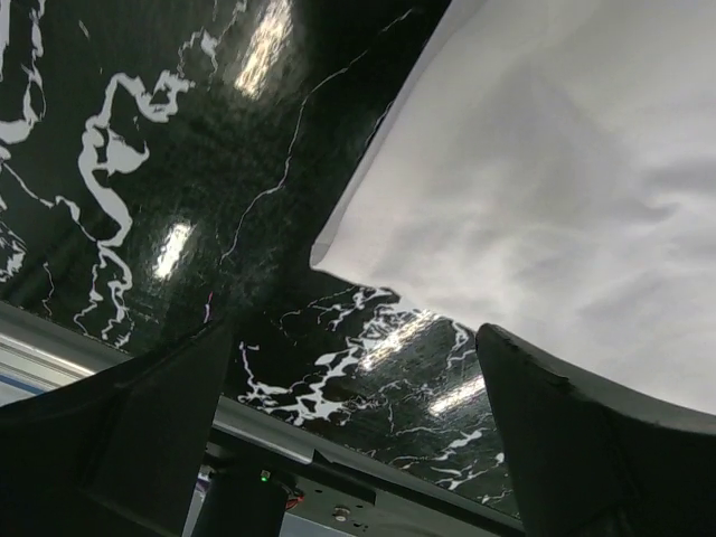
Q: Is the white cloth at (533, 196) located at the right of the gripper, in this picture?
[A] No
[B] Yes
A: [B]
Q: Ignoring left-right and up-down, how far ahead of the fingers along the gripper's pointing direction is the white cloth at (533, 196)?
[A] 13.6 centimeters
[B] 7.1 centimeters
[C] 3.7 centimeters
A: [C]
